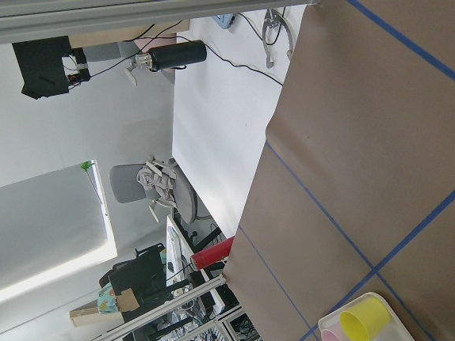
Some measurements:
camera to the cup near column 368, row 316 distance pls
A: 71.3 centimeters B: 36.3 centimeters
A
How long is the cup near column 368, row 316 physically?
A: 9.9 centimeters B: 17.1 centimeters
A
